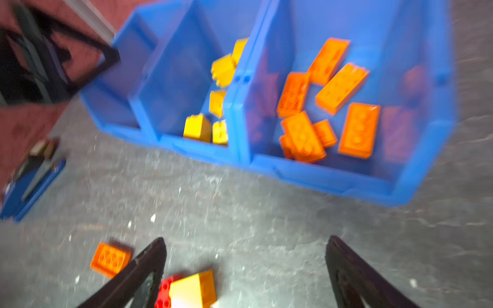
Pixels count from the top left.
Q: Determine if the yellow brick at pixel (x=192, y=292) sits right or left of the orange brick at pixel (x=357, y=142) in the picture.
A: left
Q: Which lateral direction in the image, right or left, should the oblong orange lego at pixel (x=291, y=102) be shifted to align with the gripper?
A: left
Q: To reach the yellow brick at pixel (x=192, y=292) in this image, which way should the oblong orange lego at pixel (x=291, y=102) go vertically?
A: down
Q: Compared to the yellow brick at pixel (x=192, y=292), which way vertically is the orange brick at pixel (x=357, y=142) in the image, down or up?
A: up
